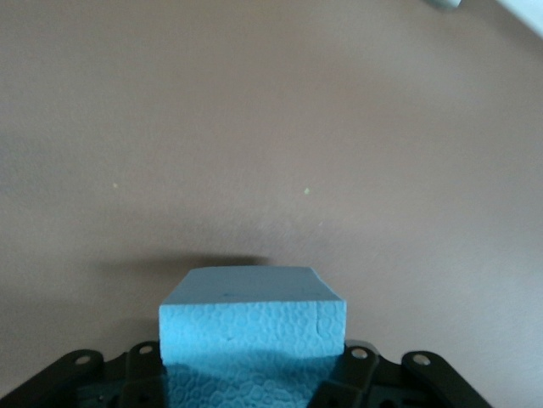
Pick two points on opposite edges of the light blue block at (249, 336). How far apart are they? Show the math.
True size ≈ 6.1 cm
Edges: (159, 336), (344, 336)
Apparent size = 344 - 159 = 185 px
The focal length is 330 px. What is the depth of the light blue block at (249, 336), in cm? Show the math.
Distance from the camera = focal length * true size / apparent size = 330 * 6.1 / 185 = 10.9 cm
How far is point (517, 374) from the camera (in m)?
0.281
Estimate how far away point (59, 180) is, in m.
0.143
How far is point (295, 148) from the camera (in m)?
0.191
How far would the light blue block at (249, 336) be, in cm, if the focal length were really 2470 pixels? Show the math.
Distance from the camera = focal length * true size / apparent size = 2470 * 6.1 / 185 = 81.4 cm
